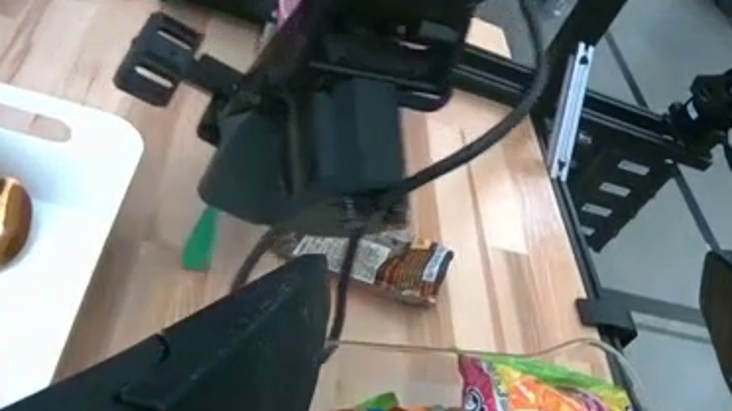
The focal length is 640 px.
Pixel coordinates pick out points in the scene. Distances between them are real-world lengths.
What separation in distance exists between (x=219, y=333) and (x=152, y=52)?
347 mm

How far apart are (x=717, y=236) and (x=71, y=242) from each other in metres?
2.502

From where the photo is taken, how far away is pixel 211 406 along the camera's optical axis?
2.76 inches

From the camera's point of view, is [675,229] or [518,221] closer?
[518,221]

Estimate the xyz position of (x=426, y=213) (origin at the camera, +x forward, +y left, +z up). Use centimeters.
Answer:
(55.5, -5.4, -0.6)

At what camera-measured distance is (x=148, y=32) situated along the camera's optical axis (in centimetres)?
39.6

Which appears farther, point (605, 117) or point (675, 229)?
point (675, 229)

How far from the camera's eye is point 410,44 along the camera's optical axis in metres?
0.301

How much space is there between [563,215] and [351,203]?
0.387 metres

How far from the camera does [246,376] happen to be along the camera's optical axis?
0.255 ft

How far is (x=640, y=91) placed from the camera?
3029mm

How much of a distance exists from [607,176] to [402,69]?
58.8 centimetres

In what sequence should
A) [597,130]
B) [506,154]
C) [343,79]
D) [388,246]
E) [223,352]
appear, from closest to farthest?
[223,352] < [343,79] < [388,246] < [506,154] < [597,130]

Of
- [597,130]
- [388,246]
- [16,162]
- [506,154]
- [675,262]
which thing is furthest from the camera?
[675,262]

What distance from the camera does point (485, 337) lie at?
1.589 ft

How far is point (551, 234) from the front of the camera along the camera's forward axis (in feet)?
1.968

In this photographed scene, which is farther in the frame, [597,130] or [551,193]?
[597,130]

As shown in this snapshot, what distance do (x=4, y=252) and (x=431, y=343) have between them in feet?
0.875

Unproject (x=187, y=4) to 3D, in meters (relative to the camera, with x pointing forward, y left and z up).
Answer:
(0.634, 0.167, 0.193)

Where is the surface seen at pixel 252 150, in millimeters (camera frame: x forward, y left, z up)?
(370, 61, 31)

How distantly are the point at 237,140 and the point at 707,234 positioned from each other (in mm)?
2407

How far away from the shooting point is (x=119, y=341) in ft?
1.278

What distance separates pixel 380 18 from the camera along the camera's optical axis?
0.285 meters
